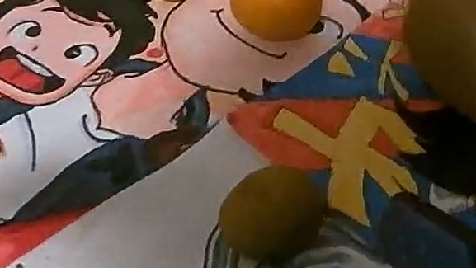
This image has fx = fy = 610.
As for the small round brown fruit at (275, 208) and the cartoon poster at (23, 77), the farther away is the cartoon poster.
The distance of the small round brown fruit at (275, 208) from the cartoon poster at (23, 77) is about 5 inches.
